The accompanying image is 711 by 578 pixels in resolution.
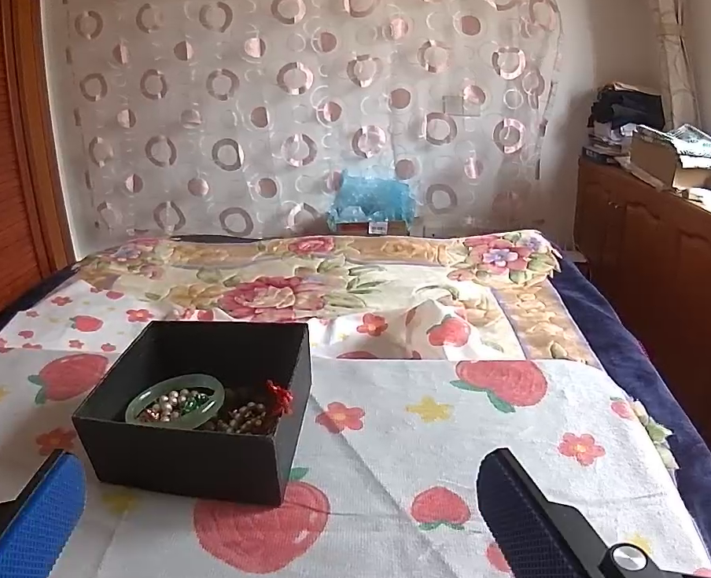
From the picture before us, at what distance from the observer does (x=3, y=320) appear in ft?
2.995

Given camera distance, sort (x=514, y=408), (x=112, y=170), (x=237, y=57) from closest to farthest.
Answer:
1. (x=514, y=408)
2. (x=237, y=57)
3. (x=112, y=170)

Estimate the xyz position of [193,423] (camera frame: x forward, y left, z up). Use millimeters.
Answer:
(280, 99, -83)

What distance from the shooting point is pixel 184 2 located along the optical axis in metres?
1.781

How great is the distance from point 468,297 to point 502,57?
4.201ft

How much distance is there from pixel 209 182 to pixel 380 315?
4.549 ft

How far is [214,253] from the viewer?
1.446 m

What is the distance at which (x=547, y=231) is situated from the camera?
2.175m

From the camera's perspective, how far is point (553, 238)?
218.8cm

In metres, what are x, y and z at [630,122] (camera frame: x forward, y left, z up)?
(1.730, -1.184, 0.708)

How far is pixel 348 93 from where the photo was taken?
1989mm

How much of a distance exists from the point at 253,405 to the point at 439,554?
158 mm

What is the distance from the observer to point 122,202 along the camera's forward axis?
213.5 centimetres

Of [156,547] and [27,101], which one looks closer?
[156,547]

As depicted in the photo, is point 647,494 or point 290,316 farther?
point 290,316

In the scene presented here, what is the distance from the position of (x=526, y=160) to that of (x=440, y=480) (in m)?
2.024

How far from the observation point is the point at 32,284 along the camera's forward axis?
1.193 metres

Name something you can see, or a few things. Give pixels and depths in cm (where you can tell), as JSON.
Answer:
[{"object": "strawberry-print cloth", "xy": [285, 577], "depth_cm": 21.6}, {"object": "red tassel", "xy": [278, 393], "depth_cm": 26.5}, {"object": "black open box", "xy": [189, 457], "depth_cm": 24.8}, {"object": "pale green bangle", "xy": [175, 400]}]
